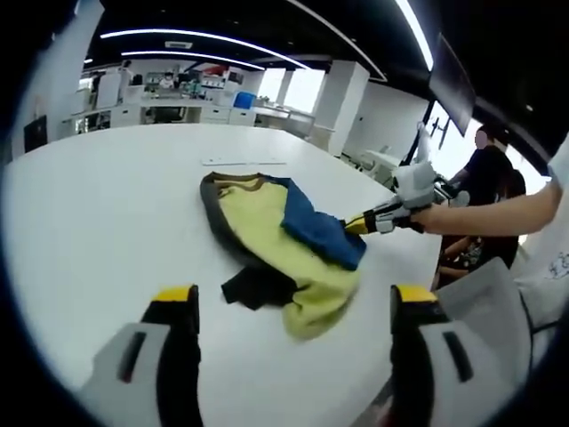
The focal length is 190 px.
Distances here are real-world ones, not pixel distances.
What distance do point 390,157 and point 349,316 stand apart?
2958 mm

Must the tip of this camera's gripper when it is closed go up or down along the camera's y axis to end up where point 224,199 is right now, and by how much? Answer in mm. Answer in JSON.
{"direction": "up", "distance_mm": 67}

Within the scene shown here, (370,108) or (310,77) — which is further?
(310,77)

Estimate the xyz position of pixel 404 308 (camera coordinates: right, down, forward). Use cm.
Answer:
(5.8, 5.2, 7.5)

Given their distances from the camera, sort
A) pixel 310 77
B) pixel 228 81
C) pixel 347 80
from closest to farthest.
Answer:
pixel 228 81
pixel 347 80
pixel 310 77

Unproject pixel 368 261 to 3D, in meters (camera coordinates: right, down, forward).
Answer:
(0.141, 0.100, 0.321)

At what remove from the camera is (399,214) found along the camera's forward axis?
0.977 feet

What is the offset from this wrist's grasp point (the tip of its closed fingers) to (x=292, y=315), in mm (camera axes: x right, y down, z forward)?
(3, 68, 59)

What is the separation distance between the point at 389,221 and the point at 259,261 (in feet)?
0.760

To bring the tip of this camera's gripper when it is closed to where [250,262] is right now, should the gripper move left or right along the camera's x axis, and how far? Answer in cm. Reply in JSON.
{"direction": "left", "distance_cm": 5.0}

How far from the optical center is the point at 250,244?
242mm

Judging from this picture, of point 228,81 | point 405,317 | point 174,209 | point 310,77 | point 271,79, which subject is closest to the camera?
point 405,317

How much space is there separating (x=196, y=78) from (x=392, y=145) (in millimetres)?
6210

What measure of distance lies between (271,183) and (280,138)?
658mm

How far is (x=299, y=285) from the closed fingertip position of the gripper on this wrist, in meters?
0.078

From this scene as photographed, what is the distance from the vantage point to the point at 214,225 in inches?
10.69

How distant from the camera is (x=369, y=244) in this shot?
0.372 m

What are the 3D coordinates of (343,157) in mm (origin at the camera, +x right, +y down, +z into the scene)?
(1440, -1468, 5065)

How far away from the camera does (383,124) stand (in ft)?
14.397

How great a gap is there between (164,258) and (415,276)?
450mm

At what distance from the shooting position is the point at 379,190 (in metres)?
0.734

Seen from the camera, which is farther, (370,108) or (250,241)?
(370,108)

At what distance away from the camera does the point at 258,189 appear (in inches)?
16.28

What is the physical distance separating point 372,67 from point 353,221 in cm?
511.8

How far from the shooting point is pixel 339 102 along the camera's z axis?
3937 millimetres

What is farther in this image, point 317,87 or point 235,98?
point 317,87

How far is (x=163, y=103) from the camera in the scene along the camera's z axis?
1.678 m
